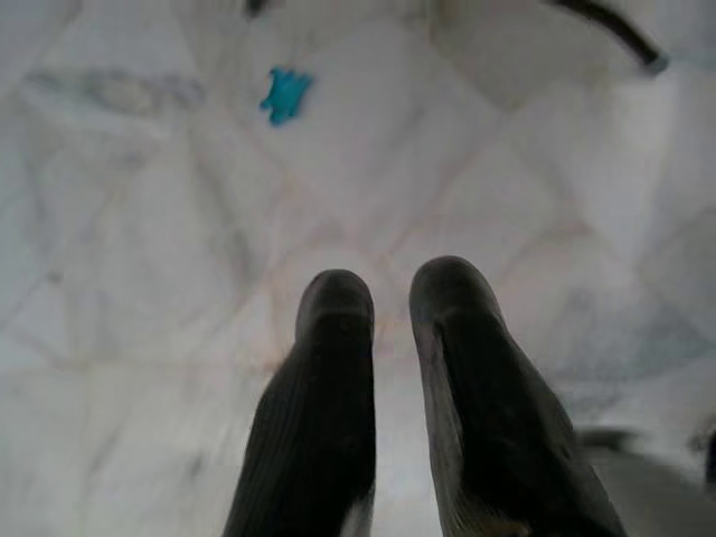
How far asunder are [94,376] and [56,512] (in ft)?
0.81

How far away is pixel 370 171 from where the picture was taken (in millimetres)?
694

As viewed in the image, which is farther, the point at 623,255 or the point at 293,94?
the point at 293,94

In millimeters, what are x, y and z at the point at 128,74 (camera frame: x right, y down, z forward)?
(-428, -356, 819)

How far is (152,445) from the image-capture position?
0.76m

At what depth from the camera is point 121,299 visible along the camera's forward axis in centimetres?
79.4

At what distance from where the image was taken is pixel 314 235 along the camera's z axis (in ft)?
2.31

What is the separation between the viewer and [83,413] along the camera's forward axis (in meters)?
0.80

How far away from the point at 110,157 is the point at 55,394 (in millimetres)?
439

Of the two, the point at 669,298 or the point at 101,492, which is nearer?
the point at 669,298

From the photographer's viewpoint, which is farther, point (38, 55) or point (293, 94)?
point (38, 55)

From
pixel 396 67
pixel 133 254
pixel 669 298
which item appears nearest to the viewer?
pixel 669 298

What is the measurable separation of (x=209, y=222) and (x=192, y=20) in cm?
36.8

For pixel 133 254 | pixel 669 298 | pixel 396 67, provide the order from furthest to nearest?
pixel 133 254 → pixel 396 67 → pixel 669 298

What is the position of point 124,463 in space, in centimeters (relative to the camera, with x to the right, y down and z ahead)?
(-40.8, 33.1, 77.2)

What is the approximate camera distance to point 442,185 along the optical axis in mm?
670

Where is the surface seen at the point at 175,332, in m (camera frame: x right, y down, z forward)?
(-0.317, 0.106, 0.763)

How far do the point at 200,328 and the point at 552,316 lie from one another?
1.784 feet

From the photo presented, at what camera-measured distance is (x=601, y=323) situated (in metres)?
0.62

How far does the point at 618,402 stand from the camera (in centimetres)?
60.7

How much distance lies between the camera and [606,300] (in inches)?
24.32

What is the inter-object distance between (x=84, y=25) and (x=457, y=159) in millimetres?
744

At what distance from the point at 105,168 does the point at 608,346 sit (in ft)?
2.86
